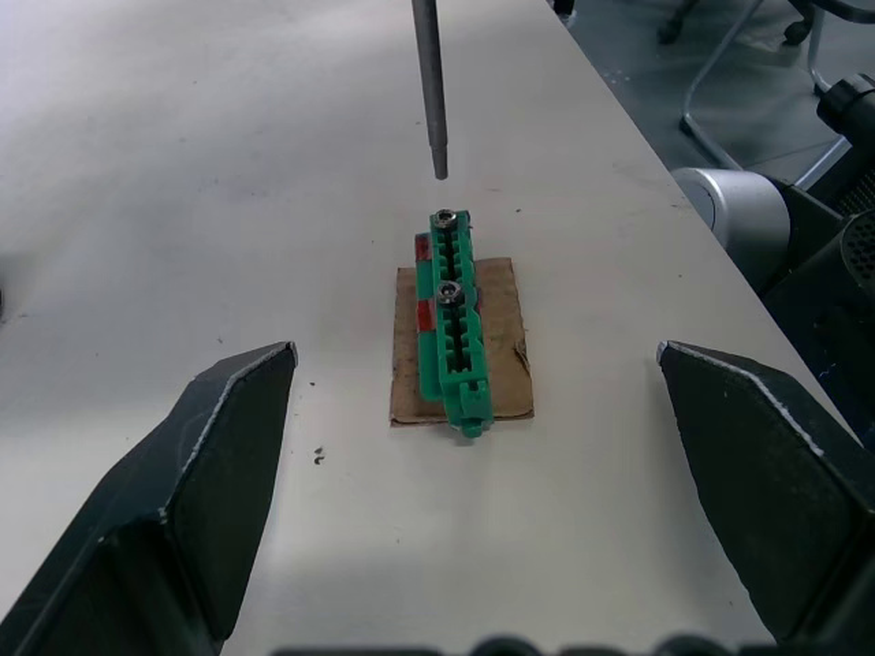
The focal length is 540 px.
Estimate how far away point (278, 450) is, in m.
0.10
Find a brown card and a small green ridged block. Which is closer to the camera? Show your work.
Brown card: at (499, 301), depth ≈ 12.3 cm
Small green ridged block: at (454, 375), depth ≈ 9.9 cm
Comparison: 9.9 < 12.3
Answer: small green ridged block
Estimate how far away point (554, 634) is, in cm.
8.3
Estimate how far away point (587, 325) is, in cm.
11.7
